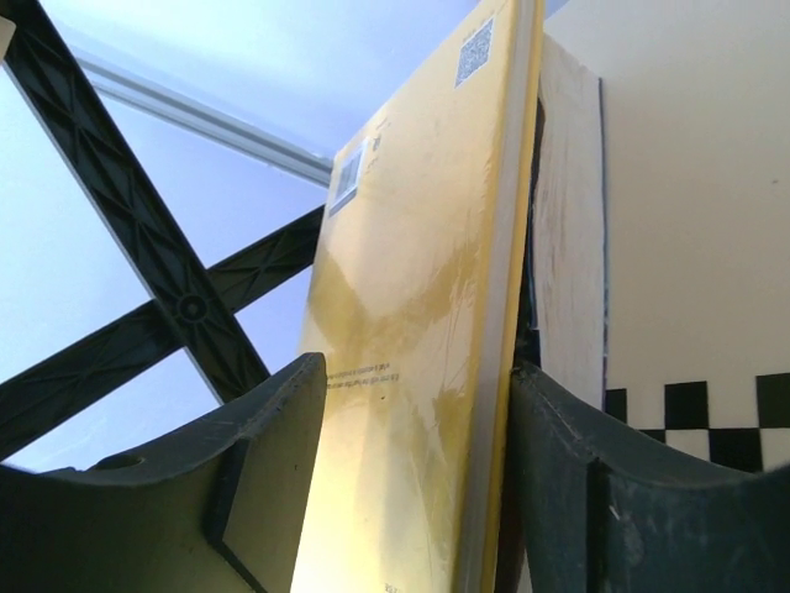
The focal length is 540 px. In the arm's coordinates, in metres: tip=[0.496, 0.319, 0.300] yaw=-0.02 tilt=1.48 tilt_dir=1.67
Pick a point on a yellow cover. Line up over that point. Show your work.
Yellow cover: pixel (398, 314)
Where the gripper would land: (412, 367)
Gap right in the image ≈ -0.002 m
Gap up in the image ≈ 0.018 m
Image right, in the arm's axes = (cos(yaw), sin(yaw)) = (cos(-0.02), sin(-0.02)) = (1.000, -0.020)
Image up, in the arm's axes = (-sin(yaw), cos(yaw)) = (0.020, 1.000)
Move = gap right × image right + gap up × image up = -0.002 × (1.000, -0.020) + 0.018 × (0.020, 1.000) = (-0.002, 0.018) m
Goal = tip + move = (0.496, 0.319) + (-0.002, 0.018) = (0.494, 0.337) m
Distance to move = √((-0.002)² + 0.018²) = 0.018 m
Lined up before the move (within 0.02 m)? 0.018 < 0.02, so yes
